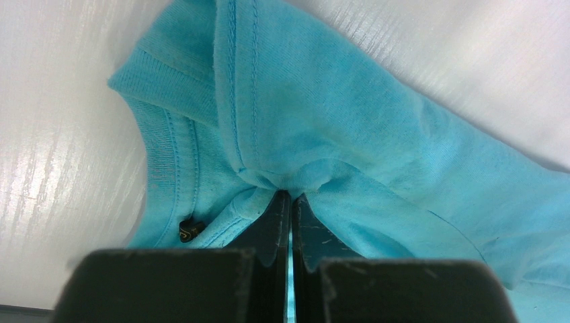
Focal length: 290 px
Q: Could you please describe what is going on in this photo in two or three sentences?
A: A crumpled turquoise garment with stitched seams lies on a pale, smooth surface. Two black gripper fingers reach in from the bottom of the view, with their tips touching the fabric near the middle. A small dark patch shows beside the folds to the left of the tips.
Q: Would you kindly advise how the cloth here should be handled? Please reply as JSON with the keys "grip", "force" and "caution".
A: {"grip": "pinch a raised fold of the fabric between the fingertips", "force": "gentle but firm enough that the cloth does not slip", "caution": "lift slowly and avoid snagging or stretching the stitched seams"}
Q: how far away is the point at x=290, y=180 from the camera in this shot
Measure in millimeters.
A: approximately 135 millimetres
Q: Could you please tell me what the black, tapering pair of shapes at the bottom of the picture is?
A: They are the two fingers of a gripper.
Q: For my depth test, please say which of point x=170, y=32 and point x=382, y=128 is the farther object.
A: point x=382, y=128
